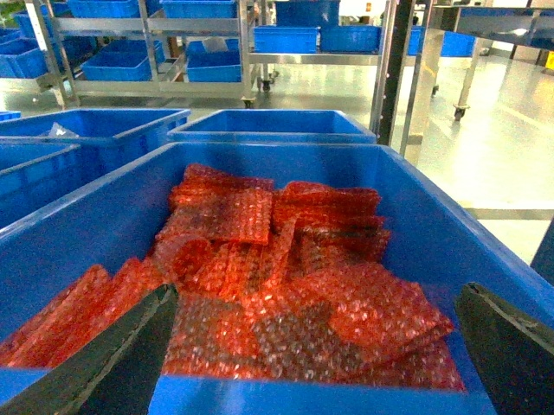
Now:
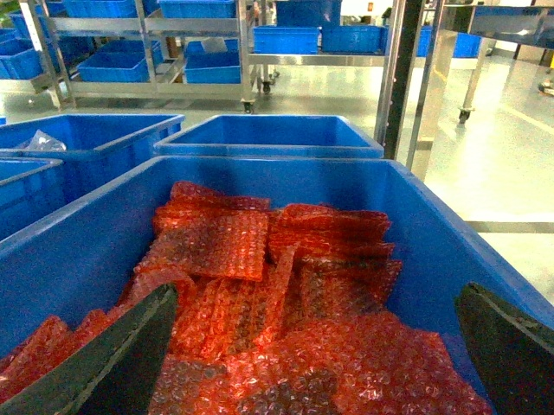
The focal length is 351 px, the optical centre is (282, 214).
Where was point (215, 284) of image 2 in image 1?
[228, 246]
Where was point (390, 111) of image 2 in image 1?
[384, 105]
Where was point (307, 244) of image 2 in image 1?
[307, 216]
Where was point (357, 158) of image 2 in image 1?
[352, 143]
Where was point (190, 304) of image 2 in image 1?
[207, 261]
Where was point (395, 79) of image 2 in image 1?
[388, 75]
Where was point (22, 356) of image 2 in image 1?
[77, 290]
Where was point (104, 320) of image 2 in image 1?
[139, 265]
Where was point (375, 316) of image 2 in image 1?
[364, 265]
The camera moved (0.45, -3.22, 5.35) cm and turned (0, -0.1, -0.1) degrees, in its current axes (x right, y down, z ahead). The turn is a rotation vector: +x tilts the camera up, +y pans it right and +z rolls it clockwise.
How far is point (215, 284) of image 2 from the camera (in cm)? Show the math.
Match in image 1: (228, 246)
Lens distortion: small
Without the rotation = (228, 246) rotated by (0, 0.1, 0.1) degrees = (229, 246)
Parallax in y = 246 - 284 = -38 px
Pixels from centre = 246 - 214 = 32 px
Depth = (focal length * move down - pixels from centre * move ahead) / parallax = (351 * (-3.22) - 32 * 5.35) / (-38) = (-1130.22 - 171.2) / (-38) = -1301.42 / (-38) = 34.2 cm
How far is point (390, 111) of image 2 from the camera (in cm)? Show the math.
Match in image 1: (384, 105)
Lens distortion: small
Without the rotation = (384, 105) rotated by (0, 0.1, 0.1) degrees = (385, 105)
Parallax in y = 105 - 111 = -6 px, too small to triangulate
Depth ≈ 75.4 cm
